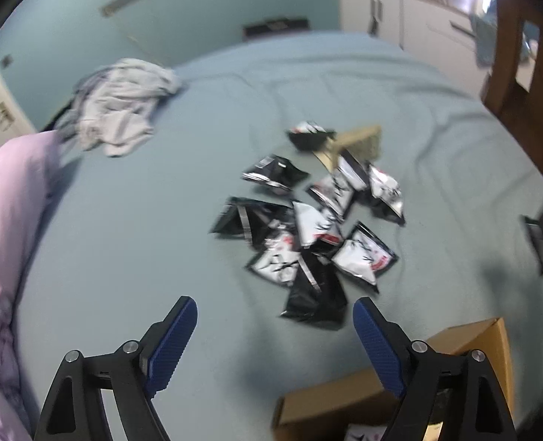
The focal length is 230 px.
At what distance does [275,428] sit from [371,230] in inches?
7.78

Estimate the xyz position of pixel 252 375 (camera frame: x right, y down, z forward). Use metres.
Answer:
(-0.017, 0.134, 0.167)

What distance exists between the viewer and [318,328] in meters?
0.18

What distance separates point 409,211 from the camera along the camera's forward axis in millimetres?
225

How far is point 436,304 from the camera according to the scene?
172 mm

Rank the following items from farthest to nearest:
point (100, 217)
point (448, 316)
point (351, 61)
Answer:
point (351, 61) → point (100, 217) → point (448, 316)

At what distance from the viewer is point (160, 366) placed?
6.4 centimetres

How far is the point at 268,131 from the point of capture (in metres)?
0.32

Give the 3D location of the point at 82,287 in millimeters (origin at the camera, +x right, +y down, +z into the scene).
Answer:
(-268, 88, 233)

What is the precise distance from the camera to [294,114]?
33.3 cm

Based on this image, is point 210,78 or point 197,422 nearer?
point 197,422

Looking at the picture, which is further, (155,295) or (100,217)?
(100,217)

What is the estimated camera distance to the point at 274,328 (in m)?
0.19

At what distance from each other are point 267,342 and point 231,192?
17.1cm

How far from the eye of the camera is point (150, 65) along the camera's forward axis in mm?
420

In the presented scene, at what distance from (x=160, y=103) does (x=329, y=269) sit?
50.0 centimetres

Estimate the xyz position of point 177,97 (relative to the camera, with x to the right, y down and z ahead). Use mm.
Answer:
(-215, -285, 442)

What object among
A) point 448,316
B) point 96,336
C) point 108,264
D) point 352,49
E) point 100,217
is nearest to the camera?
point 448,316

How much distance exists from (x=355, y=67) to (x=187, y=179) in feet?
1.43

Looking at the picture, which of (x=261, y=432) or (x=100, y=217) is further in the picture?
(x=100, y=217)

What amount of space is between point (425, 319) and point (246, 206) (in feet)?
0.67

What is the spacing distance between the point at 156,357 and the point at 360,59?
2.106 ft

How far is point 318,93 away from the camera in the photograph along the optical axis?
14.22 inches
